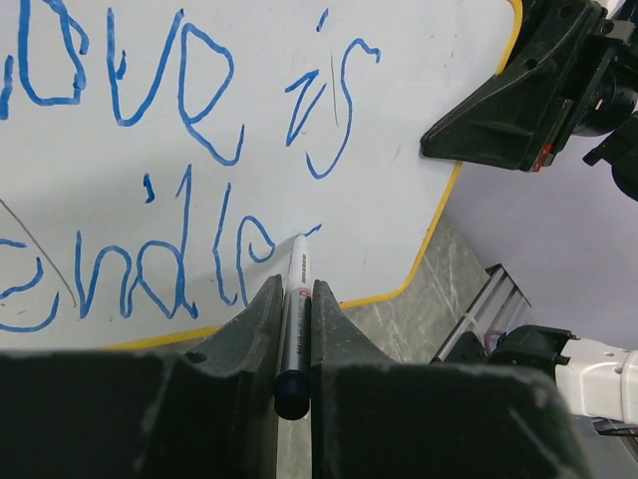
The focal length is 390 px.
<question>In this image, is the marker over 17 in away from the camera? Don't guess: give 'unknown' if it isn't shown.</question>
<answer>no</answer>
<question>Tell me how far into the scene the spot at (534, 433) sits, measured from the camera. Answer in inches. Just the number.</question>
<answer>1.2</answer>
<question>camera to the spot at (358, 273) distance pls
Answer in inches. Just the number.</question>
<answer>10.3</answer>
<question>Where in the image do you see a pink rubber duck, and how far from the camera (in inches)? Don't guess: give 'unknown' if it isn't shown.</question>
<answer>unknown</answer>
